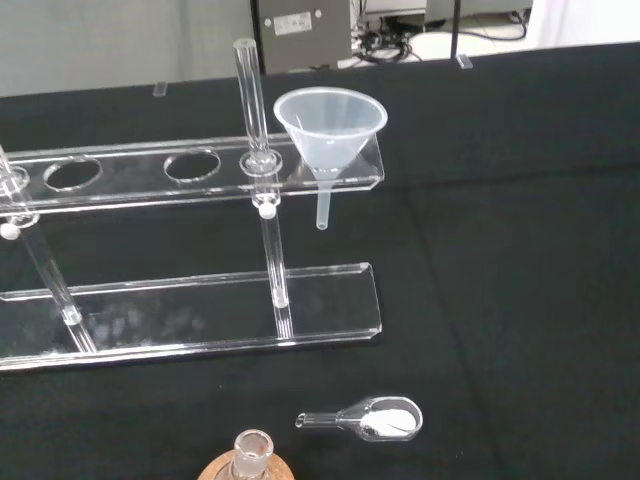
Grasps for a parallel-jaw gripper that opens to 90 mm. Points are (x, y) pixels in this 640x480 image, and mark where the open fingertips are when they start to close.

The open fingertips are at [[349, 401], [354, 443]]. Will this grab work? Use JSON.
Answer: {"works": true}

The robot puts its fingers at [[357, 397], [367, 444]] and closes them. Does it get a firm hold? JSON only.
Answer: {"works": true}

